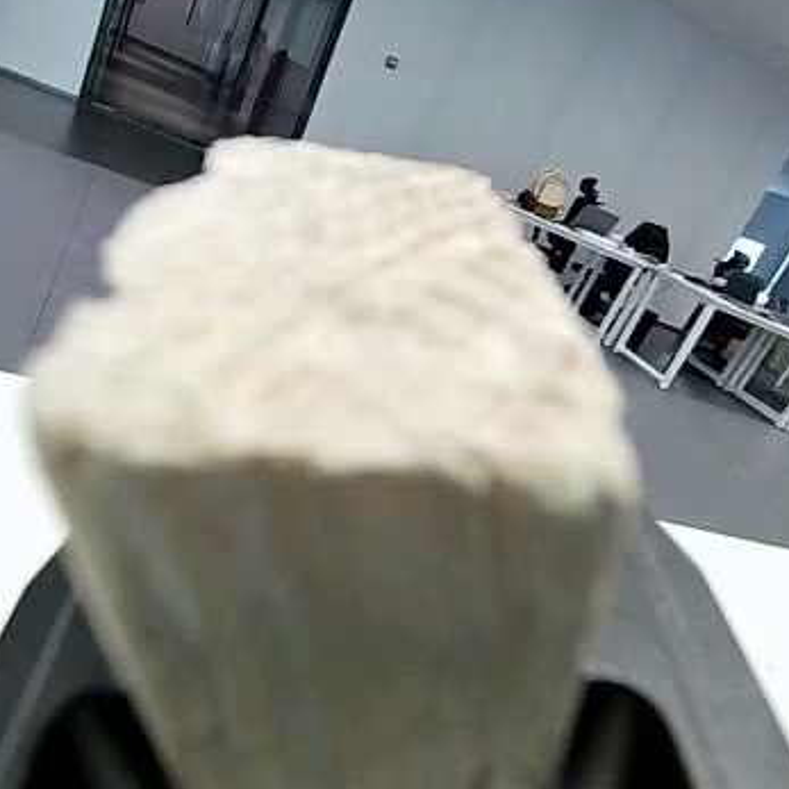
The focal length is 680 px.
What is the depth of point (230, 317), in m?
0.055
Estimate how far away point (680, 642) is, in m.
0.060
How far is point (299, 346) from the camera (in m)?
0.054
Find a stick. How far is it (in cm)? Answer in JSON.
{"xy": [339, 460], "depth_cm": 4.7}
